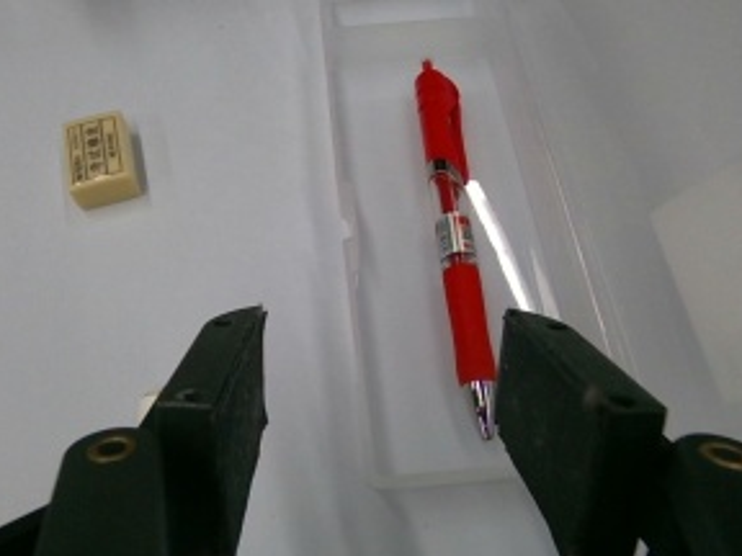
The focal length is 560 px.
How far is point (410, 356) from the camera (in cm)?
17.8
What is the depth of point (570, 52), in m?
0.232
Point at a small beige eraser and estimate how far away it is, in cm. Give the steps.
Position in the image: (101, 168)
Edges: (66, 167), (131, 153)
Size in the image = sqrt((131 - 66)**2 + (167 - 153)**2) = 66 px
True size ~ 2.4 cm
Depth = focal length * true size / size in the image = 560 * 2.4 / 66 = 20.4 cm
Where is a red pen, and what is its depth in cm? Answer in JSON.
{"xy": [434, 88], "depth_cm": 21.1}
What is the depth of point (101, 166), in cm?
19.8
